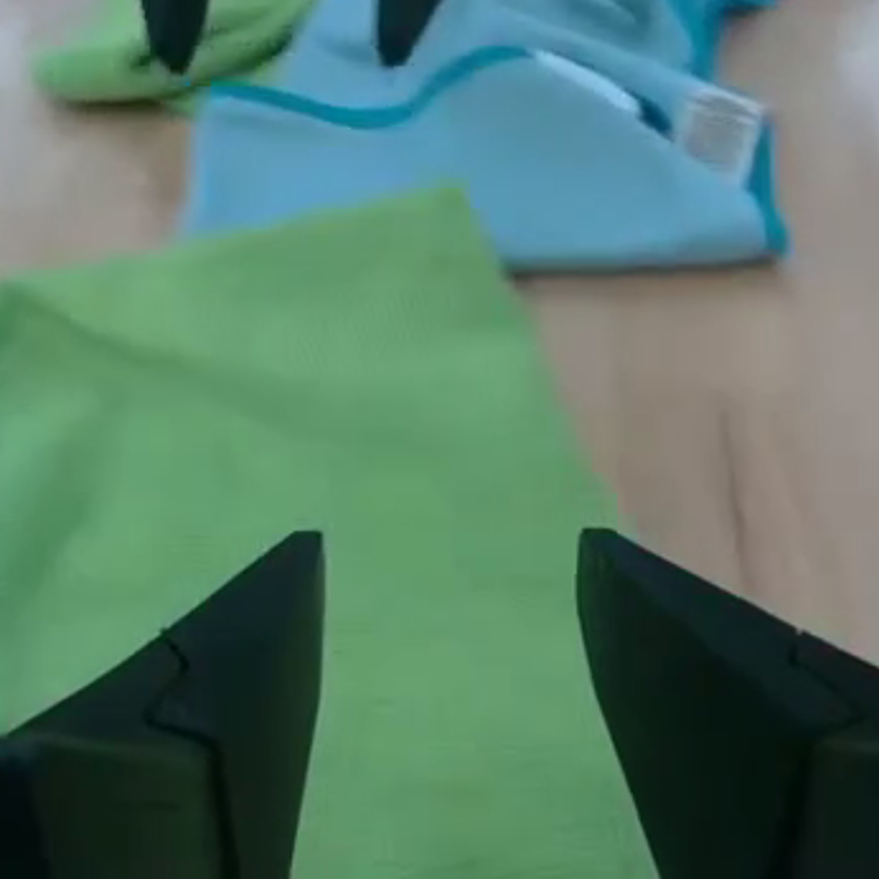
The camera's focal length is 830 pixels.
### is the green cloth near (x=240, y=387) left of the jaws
yes

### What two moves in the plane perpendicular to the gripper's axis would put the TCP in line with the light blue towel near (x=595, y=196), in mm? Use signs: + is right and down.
[56, -36]

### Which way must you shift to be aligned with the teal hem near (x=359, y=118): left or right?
left

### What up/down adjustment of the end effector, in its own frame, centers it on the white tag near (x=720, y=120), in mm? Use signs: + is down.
-59

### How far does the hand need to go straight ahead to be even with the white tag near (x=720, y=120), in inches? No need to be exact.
7

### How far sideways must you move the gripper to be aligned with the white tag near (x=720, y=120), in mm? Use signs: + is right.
96

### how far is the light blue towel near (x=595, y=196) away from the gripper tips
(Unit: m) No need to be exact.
0.18

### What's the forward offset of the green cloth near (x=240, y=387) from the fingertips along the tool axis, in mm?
125

